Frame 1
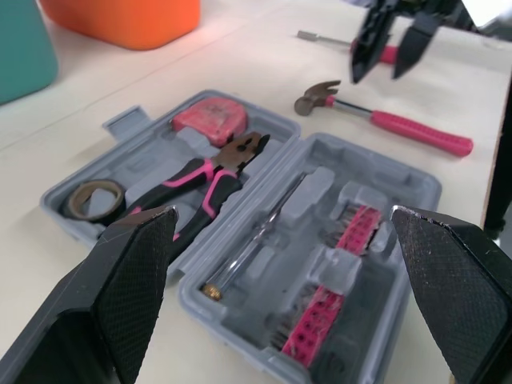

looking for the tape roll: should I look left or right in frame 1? left
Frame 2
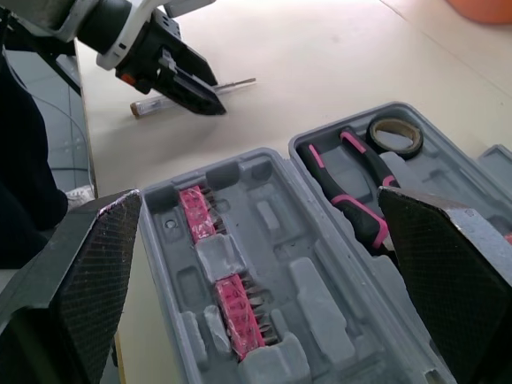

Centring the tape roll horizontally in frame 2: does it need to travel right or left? left
